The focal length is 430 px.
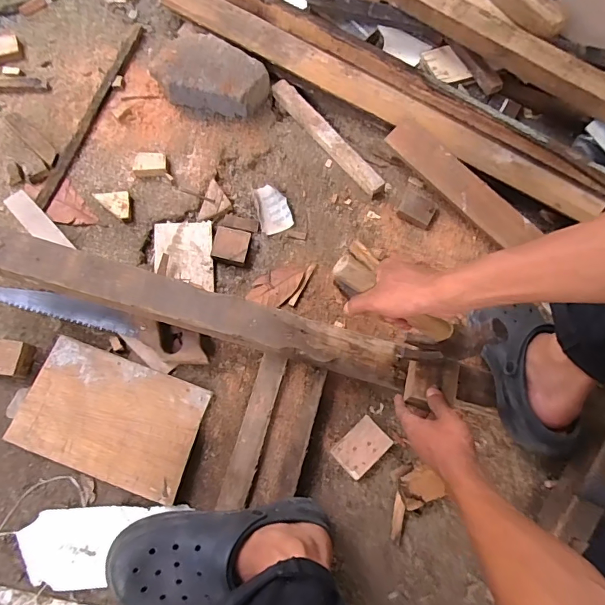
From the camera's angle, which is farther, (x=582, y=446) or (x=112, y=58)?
(x=112, y=58)

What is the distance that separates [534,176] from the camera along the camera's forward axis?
0.767 m

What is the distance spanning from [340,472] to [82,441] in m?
0.387

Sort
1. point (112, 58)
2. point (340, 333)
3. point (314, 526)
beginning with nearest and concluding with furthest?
point (314, 526)
point (340, 333)
point (112, 58)

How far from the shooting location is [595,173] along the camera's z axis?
745 millimetres

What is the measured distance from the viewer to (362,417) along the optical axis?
0.671 meters

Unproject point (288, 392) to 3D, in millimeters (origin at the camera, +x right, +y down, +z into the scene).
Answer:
(-21, 135, 642)

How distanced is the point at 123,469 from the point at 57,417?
0.423 ft

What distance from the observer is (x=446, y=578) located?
1.974ft

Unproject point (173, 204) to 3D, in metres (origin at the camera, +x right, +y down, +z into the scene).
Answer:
(-0.235, -0.180, 0.781)

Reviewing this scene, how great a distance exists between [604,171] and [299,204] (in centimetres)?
53.9

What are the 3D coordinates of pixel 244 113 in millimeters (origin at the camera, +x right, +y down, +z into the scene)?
(-112, -363, 822)

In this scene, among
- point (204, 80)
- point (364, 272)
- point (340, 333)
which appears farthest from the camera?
point (204, 80)

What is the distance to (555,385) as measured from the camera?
0.552 metres

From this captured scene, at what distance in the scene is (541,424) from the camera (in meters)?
0.562

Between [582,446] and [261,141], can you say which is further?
[261,141]

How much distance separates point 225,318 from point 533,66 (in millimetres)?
714

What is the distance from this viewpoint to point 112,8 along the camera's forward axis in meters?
0.937

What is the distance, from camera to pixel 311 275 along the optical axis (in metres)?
0.745

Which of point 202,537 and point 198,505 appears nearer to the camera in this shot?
point 202,537

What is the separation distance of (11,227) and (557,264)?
827 millimetres

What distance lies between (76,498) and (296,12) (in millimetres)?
956

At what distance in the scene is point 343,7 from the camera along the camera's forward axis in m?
0.868
